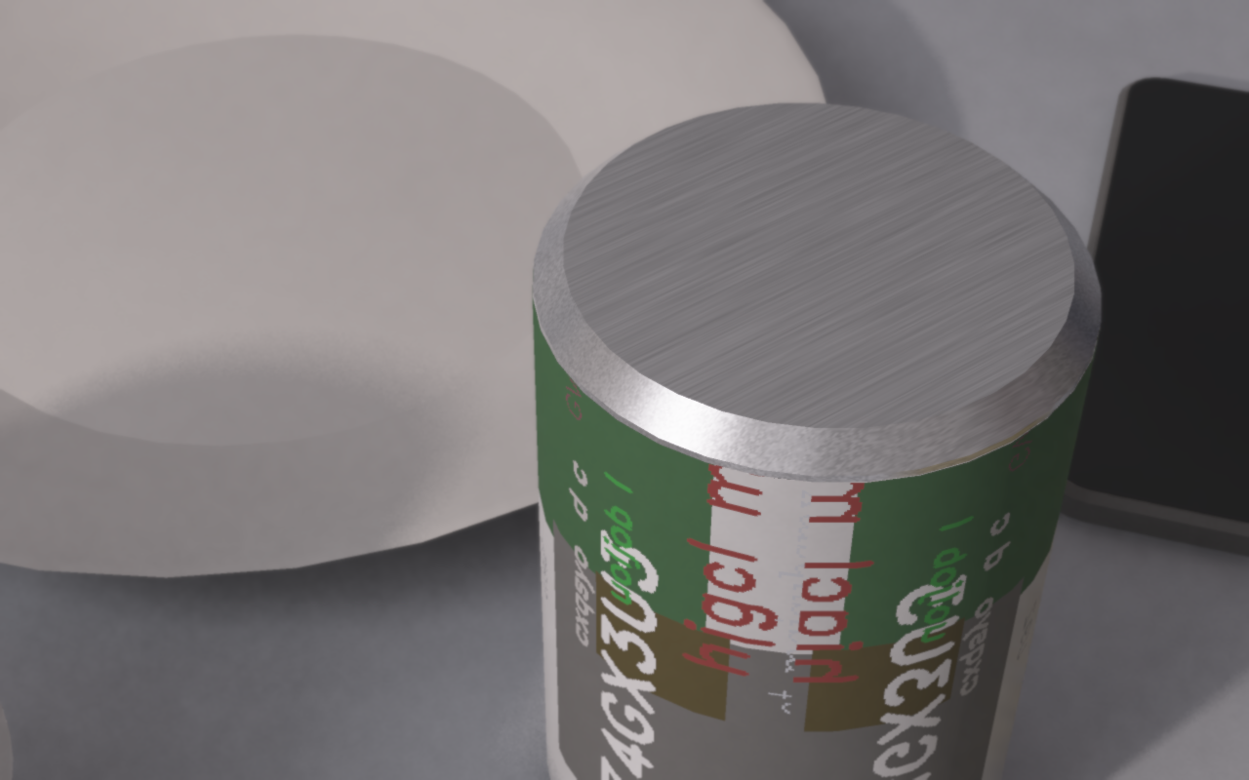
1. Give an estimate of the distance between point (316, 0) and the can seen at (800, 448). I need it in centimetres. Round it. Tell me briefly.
Roughly 29 cm.
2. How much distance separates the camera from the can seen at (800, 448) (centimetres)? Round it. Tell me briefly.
Looks like 24 cm.
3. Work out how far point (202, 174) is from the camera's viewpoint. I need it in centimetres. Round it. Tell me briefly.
45 cm.
